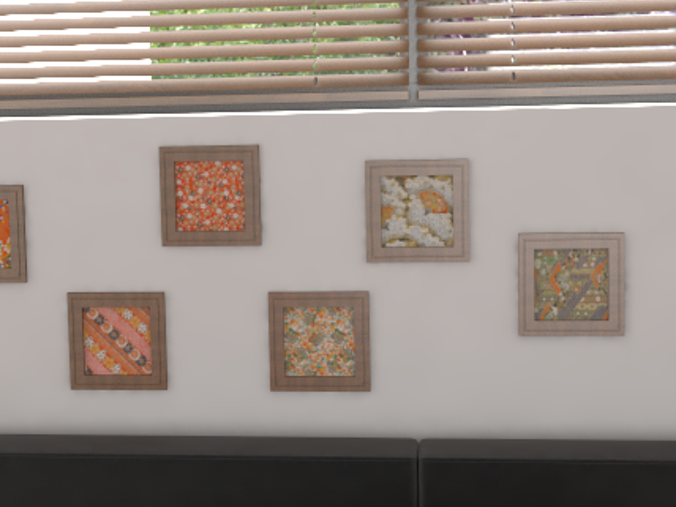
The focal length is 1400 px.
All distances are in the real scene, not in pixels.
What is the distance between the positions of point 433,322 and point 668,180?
0.52 metres

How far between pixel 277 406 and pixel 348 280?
295 mm

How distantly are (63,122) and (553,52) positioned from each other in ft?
3.40

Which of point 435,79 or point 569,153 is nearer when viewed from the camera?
point 569,153

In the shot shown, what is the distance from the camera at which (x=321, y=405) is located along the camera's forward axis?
2814mm

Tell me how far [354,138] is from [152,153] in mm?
405

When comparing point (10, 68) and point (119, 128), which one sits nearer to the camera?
point (119, 128)

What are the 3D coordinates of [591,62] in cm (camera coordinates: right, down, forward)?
(53, -40, 295)

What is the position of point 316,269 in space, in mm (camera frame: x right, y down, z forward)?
(-43, 31, 2778)

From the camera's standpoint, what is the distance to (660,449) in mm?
2627

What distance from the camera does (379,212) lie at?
9.01 ft

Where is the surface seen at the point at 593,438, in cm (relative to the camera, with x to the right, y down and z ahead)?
(50, 36, 278)

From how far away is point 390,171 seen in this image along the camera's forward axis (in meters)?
2.73

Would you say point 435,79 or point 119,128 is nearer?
point 119,128

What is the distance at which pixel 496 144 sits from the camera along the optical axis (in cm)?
272

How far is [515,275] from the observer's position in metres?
2.75

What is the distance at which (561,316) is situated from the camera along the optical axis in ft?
9.03

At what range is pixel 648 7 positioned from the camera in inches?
116

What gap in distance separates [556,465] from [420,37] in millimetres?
976

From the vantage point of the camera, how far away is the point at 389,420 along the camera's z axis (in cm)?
281

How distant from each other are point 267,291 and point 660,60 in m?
0.95
